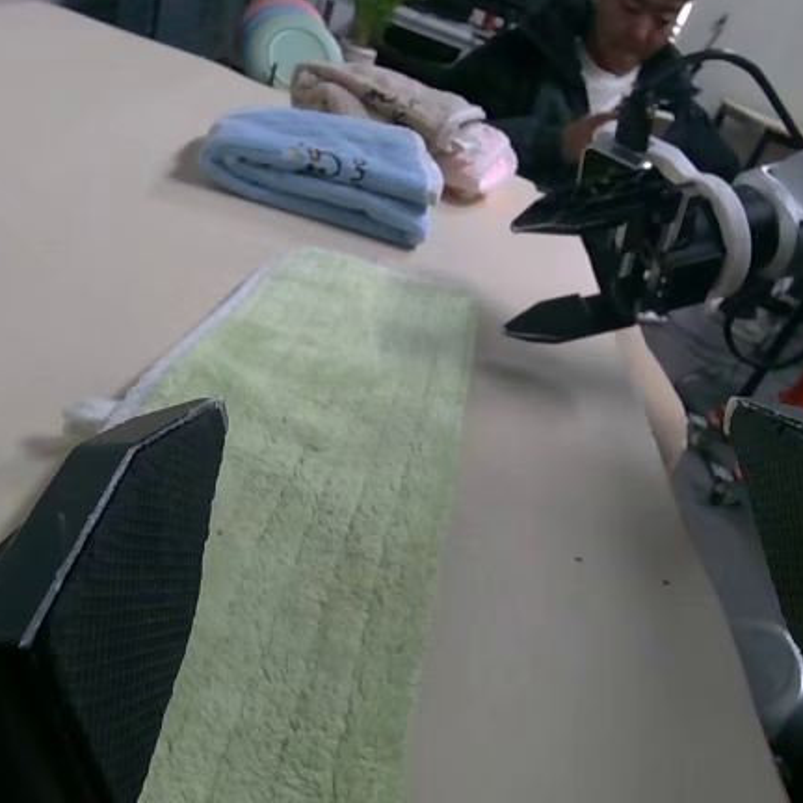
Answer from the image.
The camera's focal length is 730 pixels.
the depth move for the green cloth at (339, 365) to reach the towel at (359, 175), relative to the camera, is farther
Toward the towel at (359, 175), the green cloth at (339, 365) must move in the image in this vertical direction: up.
